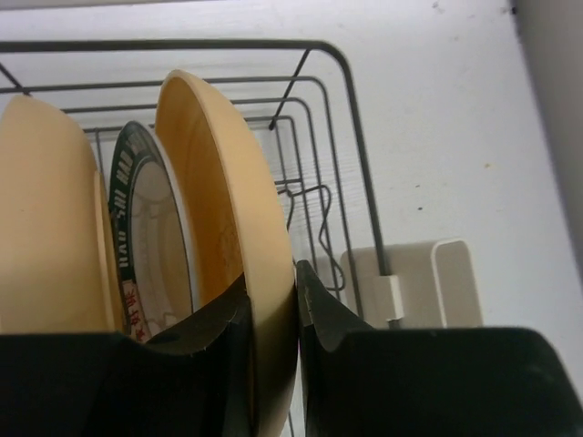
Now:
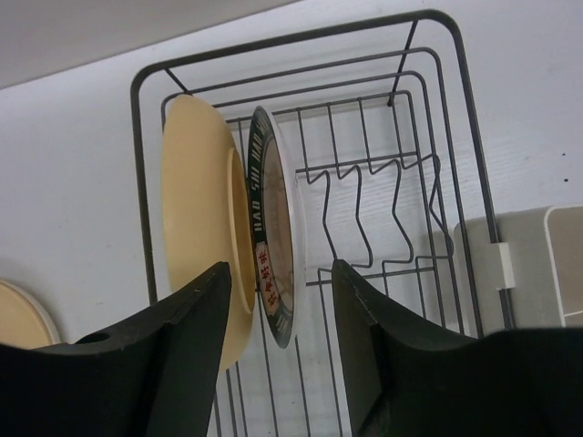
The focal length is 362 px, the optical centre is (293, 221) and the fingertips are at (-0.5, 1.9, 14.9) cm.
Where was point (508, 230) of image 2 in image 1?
[397, 263]
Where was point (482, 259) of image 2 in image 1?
[371, 290]
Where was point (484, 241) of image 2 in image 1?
[372, 273]
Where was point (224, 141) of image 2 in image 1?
[85, 157]
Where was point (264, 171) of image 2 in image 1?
[135, 195]
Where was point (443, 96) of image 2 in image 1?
[329, 125]
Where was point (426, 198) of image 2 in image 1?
[310, 226]
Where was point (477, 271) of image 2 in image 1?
[366, 302]
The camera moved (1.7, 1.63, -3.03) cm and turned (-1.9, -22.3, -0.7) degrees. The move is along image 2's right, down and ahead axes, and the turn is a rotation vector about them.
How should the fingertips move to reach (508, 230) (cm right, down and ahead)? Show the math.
Same point in image 1: (397, 263)
Lens distortion: small
With the camera's turn undone = (397, 263) rotated by (1.9, 22.3, 0.7) degrees = (578, 261)
Disparity in x = 578 - 508 = 70 px
Pixels from centre = 578 - 293 = 285 px
Depth = (focal length × move right - pixels from centre × move ahead) / disparity = (362 × 1.7 - 285 × (-3.03)) / 70 = (615.4 - (-863.55)) / 70 = 1478.95 / 70 = 21.1 cm
Right of the camera ≈ 12.7 cm
Down from the camera ≈ 0.6 cm
Offset = (right, down, depth) - fingertips = (12.7, 0.6, 21.1) - (-0.5, 1.9, 14.9) = (13.2, -1.3, 6.2) cm
Would closing now pinch that exact spot? no
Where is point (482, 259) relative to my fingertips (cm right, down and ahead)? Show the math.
Same point in image 1: (371, 290)
Lens distortion: small
With the camera's turn undone = (371, 290) rotated by (1.9, 22.3, 0.7) degrees = (539, 291)
Disparity in x = 539 - 482 = 57 px
Pixels from centre = 539 - 293 = 246 px
Depth = (focal length × move right - pixels from centre × move ahead) / disparity = (362 × 1.7 - 246 × (-3.03)) / 57 = (615.4 - (-745.38)) / 57 = 1360.78 / 57 = 23.9 cm
Right of the camera = (x - centre x) × depth / focal length = (482 - 293) × 23.9 / 362 = 12.5 cm
Down from the camera = (y - centre y) × depth / focal length = (259 - 221) × 23.9 / 362 = 2.5 cm
Offset = (right, down, depth) - fingertips = (12.5, 2.5, 23.9) - (-0.5, 1.9, 14.9) = (13.0, 0.6, 9.0) cm
Would closing now pinch that exact spot? no
